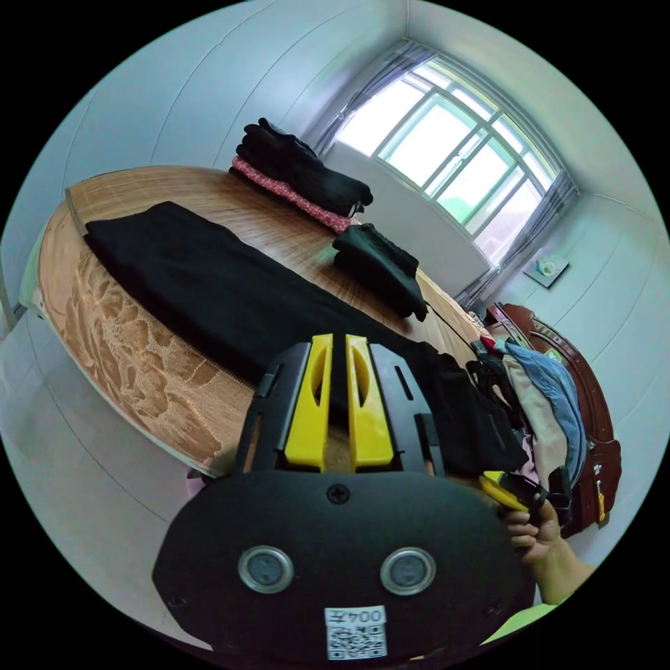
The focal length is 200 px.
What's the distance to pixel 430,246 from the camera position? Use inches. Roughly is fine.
126in

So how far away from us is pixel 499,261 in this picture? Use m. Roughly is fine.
3.02m

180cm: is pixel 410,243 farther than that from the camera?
Yes

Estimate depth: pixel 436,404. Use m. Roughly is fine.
0.48m

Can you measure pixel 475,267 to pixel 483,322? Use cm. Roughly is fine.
118cm

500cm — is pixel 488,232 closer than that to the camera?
Yes

